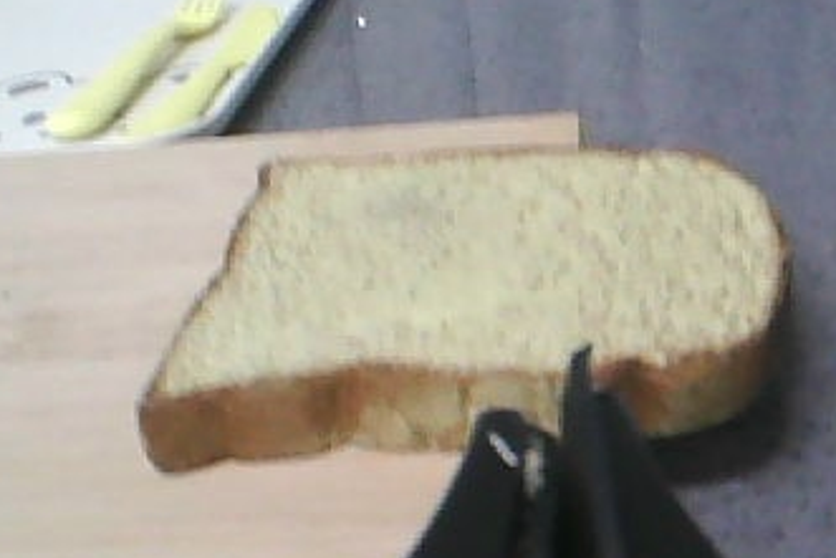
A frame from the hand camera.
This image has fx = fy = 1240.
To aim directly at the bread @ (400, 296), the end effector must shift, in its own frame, down.
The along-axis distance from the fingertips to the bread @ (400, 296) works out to 6.4in.
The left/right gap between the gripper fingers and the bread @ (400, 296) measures 1.4in left.
